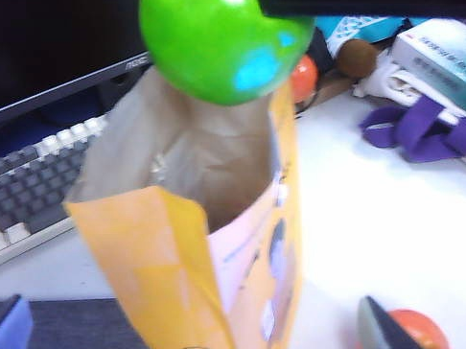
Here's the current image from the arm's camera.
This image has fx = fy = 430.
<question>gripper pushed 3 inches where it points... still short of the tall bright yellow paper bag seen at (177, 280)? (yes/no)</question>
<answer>yes</answer>
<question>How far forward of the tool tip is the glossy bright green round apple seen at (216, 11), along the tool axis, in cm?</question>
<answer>10.8</answer>
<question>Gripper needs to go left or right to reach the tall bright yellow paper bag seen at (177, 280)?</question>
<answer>left</answer>
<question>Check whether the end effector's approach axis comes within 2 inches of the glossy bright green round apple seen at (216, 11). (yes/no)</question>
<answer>yes</answer>
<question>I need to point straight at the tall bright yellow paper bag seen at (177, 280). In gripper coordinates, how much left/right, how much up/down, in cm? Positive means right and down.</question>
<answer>[-2.4, 12.2]</answer>
